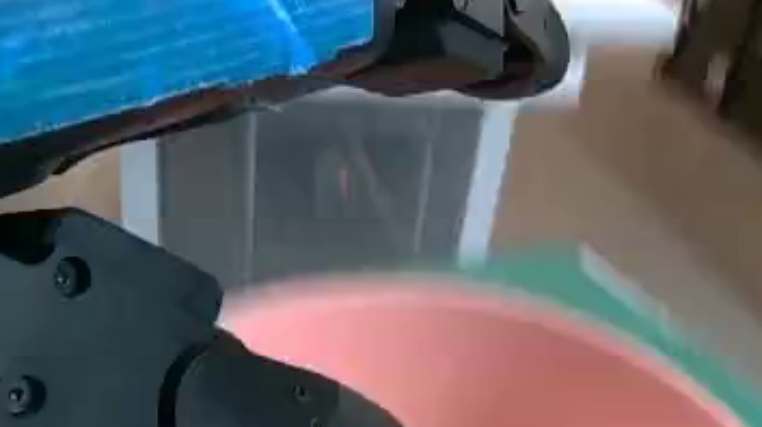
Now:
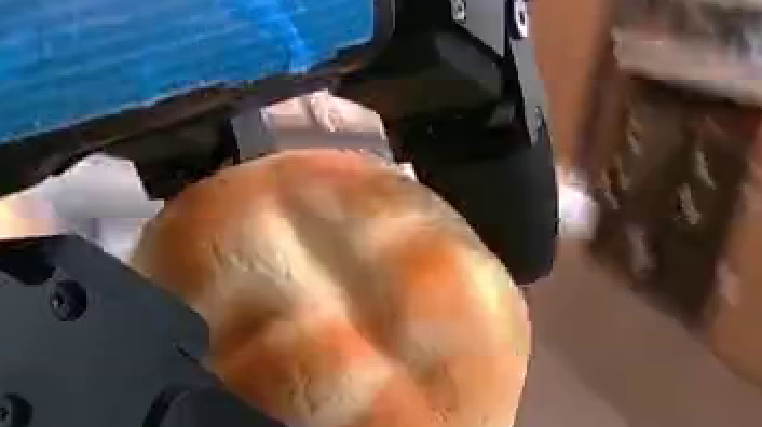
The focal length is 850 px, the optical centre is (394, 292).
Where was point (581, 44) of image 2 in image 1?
out of view
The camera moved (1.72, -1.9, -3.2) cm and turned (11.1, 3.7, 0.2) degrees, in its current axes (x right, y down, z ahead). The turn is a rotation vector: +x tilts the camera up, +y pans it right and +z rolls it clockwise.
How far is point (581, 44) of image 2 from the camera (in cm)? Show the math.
Same point in image 1: out of view, so can't triangulate
Depth by eye ≈ 338.7 cm
